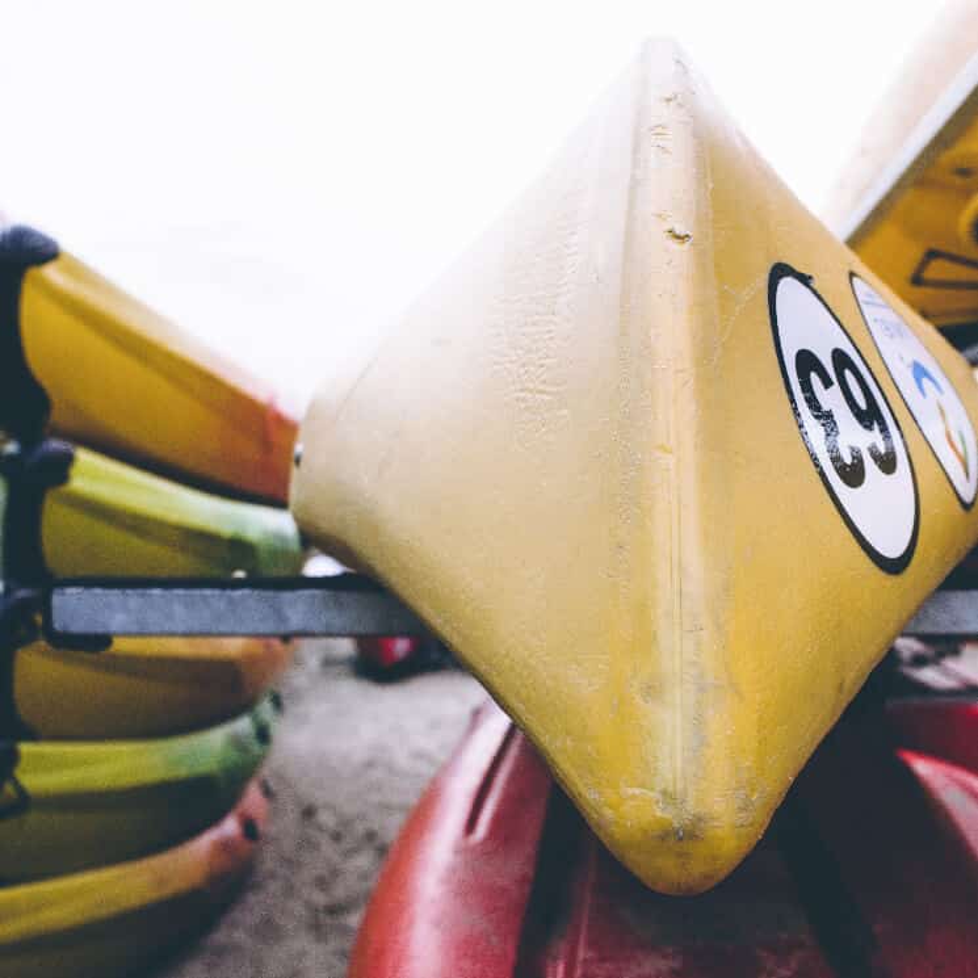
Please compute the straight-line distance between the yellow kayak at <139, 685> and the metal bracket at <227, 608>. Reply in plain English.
The segment joining the yellow kayak at <139, 685> and the metal bracket at <227, 608> has a length of 0.61 m.

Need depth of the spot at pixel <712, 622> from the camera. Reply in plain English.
The camera depth at the spot at pixel <712, 622> is 0.89 m.

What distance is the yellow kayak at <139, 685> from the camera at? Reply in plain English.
Relative to the camera, the yellow kayak at <139, 685> sits at a depth of 1.76 m.

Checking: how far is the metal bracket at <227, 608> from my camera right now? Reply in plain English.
In this image, the depth of the metal bracket at <227, 608> is roughly 1.25 m.

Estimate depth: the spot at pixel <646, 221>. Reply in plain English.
The distance from the camera to the spot at pixel <646, 221> is 1.04 m.

